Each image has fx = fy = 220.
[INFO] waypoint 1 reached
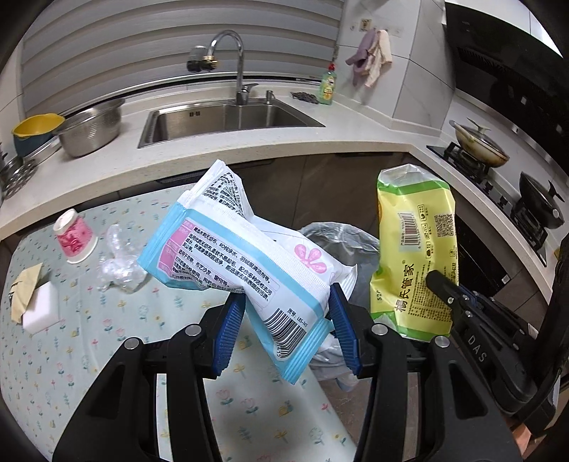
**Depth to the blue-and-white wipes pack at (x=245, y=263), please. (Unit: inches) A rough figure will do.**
4 inches

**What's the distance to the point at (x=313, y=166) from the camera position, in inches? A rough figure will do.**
25 inches

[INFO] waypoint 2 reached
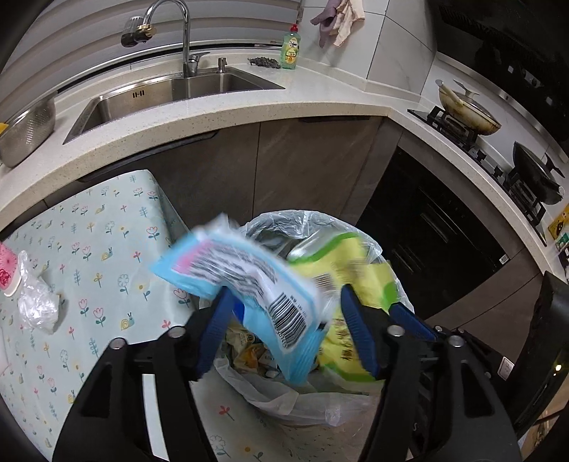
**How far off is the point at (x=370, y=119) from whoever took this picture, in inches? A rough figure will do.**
25 inches

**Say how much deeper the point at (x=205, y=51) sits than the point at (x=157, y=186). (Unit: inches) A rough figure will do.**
12 inches

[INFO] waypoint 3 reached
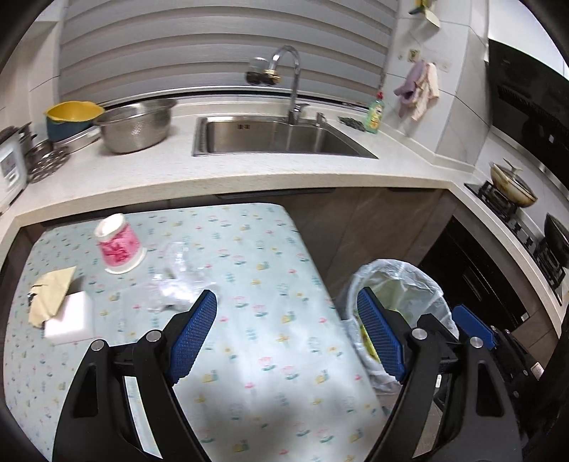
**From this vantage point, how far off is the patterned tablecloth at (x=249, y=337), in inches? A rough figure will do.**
10 inches

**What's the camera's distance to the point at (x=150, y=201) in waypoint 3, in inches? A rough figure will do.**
15 inches

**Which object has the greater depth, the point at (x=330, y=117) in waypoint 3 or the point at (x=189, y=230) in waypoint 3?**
the point at (x=330, y=117) in waypoint 3

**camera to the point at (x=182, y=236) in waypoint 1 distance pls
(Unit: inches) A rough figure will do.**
4 inches

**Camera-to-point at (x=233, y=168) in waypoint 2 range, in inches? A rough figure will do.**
19 inches

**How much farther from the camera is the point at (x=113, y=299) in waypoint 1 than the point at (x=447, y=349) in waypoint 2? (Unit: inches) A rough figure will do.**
7 inches

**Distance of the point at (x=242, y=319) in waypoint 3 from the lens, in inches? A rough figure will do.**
11 inches

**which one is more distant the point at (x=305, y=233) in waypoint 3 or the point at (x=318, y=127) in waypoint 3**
the point at (x=318, y=127) in waypoint 3

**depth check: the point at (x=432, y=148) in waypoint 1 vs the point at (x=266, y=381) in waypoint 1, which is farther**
the point at (x=432, y=148) in waypoint 1

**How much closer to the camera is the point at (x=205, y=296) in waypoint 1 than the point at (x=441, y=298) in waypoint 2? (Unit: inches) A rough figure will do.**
18 inches

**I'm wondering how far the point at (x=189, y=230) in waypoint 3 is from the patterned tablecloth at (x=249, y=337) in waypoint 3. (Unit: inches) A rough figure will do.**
9 inches

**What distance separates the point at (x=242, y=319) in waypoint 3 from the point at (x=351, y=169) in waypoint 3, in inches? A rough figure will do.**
18 inches

